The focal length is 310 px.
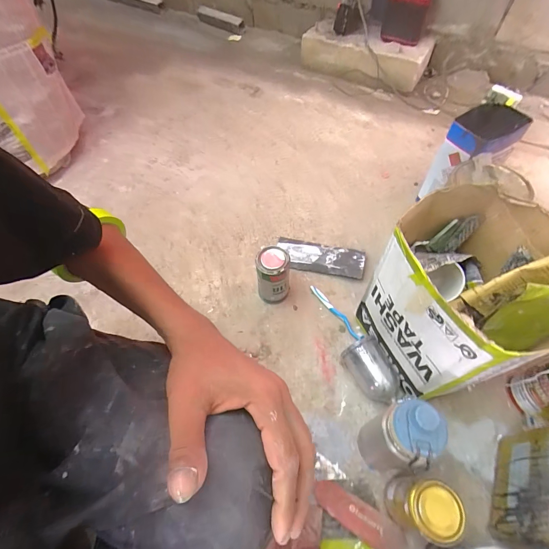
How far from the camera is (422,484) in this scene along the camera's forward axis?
1.429 ft

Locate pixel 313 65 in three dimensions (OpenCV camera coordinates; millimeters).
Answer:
(157, -836, 1245)

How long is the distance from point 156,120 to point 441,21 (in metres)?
1.107

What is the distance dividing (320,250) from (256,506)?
2.121 ft

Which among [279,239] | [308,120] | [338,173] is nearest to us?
[279,239]

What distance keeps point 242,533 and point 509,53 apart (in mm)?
1595

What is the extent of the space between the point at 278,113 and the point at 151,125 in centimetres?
45.9

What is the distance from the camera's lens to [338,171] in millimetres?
1009

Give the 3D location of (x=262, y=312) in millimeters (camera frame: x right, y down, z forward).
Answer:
(-29, 90, 734)

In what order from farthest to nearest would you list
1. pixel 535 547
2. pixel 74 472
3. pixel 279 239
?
pixel 279 239, pixel 535 547, pixel 74 472

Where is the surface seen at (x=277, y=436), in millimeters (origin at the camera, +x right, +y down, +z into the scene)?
(2, 117, 224)

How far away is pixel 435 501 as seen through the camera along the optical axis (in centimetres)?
42.0

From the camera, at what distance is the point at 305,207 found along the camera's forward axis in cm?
91.9

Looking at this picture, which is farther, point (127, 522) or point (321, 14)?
point (321, 14)

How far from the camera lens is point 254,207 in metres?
0.919

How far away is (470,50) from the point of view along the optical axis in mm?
1177

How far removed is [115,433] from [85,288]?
25.43 inches

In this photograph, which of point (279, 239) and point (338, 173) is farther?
point (338, 173)

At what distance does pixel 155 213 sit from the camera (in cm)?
91.0

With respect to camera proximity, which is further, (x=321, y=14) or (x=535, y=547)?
(x=321, y=14)

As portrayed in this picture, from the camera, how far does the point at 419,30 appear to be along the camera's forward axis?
1176 millimetres

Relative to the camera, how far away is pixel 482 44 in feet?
3.773

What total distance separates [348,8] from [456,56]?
0.458 metres
